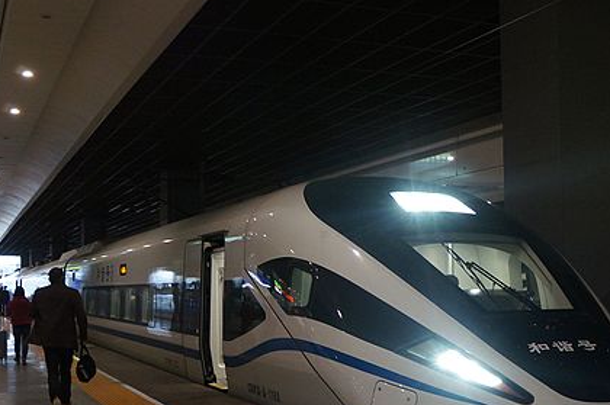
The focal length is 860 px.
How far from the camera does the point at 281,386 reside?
25.8 ft

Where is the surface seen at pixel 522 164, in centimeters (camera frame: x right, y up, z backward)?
(212, 37, -828)

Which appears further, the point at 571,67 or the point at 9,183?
the point at 9,183

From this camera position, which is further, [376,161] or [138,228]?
[138,228]

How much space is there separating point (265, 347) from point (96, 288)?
1242 centimetres

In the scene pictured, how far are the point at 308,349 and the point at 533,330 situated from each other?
213 centimetres

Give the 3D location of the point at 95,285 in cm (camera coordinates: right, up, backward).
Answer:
(-476, -191, -2004)

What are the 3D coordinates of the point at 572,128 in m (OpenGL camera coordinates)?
(2.51, 0.70, -7.94)

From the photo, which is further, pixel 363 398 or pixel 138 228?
pixel 138 228

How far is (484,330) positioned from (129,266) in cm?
1139

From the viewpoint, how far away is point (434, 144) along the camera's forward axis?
17.8 metres

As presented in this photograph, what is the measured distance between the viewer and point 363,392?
6394 millimetres

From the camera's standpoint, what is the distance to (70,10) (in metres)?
12.5

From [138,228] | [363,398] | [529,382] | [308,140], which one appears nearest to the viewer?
[529,382]

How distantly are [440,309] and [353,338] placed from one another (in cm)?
86

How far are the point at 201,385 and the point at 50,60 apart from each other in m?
6.73

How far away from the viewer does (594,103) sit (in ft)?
26.6

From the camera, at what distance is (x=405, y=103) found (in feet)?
46.3

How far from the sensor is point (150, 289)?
46.8 feet

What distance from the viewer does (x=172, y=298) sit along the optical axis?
12673 mm

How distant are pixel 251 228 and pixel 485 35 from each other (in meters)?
3.77

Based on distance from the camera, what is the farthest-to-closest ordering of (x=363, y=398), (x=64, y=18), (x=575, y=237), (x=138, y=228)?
(x=138, y=228) → (x=64, y=18) → (x=575, y=237) → (x=363, y=398)

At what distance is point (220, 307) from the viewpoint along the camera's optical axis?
10.9m
